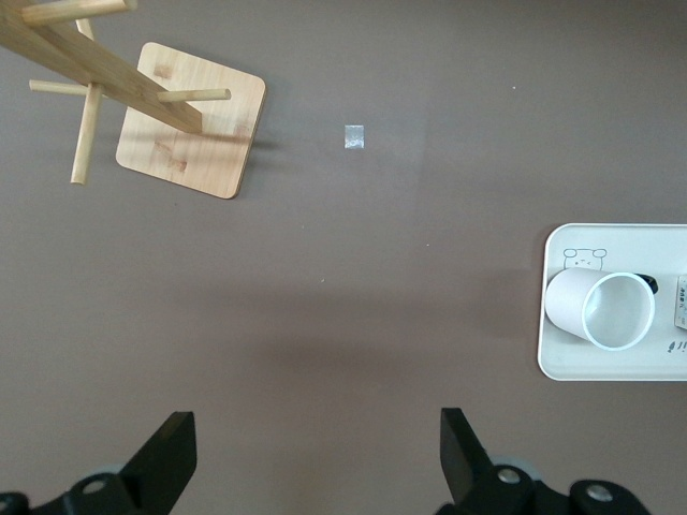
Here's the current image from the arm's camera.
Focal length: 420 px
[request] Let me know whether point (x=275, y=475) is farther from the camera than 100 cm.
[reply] No
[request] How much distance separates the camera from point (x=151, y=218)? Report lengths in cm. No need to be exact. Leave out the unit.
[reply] 55
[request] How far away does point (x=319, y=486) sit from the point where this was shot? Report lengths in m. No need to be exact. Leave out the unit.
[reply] 0.60
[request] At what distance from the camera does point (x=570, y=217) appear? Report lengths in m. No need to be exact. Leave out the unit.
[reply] 0.55
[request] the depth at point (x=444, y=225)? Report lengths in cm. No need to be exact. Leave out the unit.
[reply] 55
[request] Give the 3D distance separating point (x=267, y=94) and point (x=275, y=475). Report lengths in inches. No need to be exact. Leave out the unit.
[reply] 21
